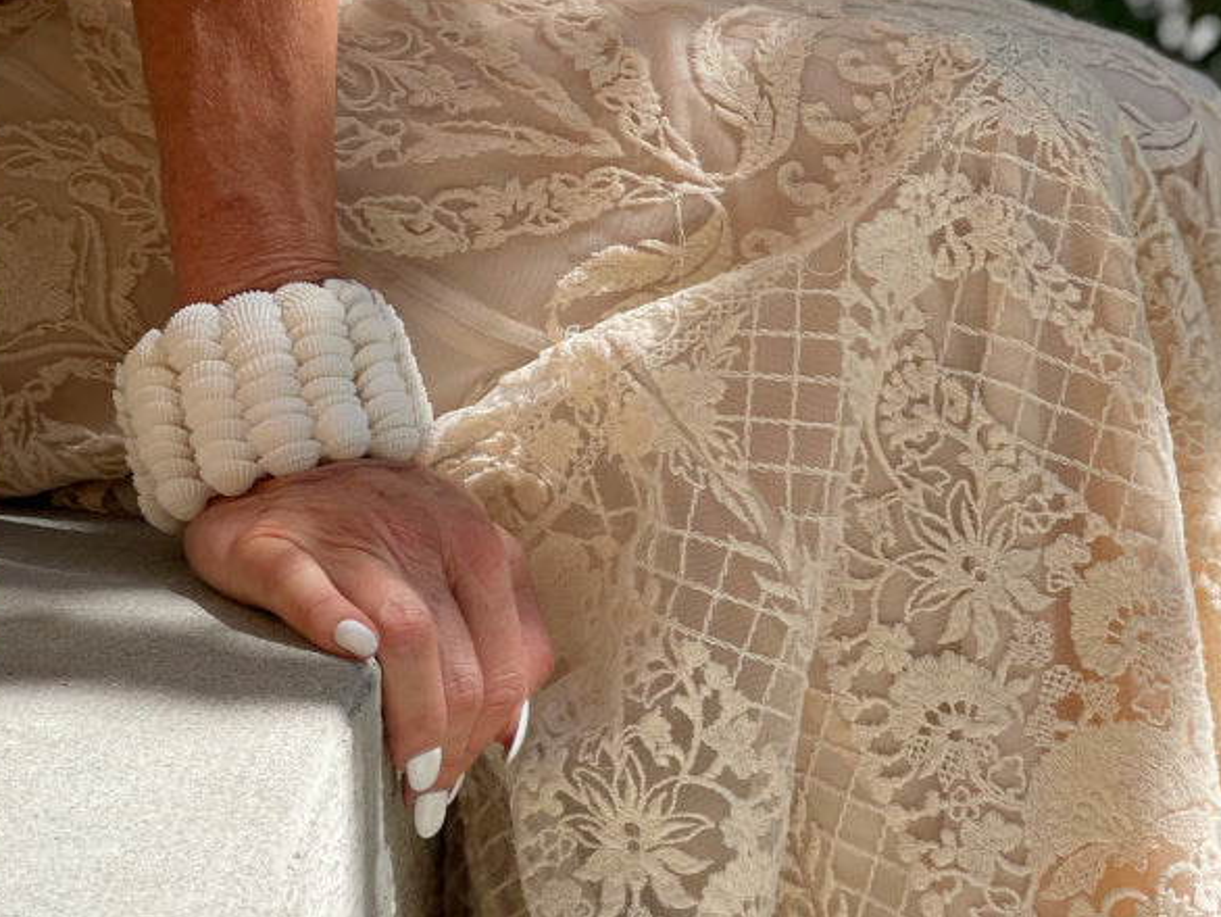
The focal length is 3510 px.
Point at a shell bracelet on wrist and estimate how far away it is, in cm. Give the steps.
Pixel: (265, 392)
Endpoints: (123, 434), (411, 355)
Span in the image = √((411 − 123)² + (434 − 355)²) = 299 px
True span ≈ 8.5 cm
Distance = focal length × true span / span in the image = 3510 × 8.5 / 299 = 99.8 cm
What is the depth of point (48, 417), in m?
1.118
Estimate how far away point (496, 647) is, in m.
0.977
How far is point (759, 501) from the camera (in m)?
1.020
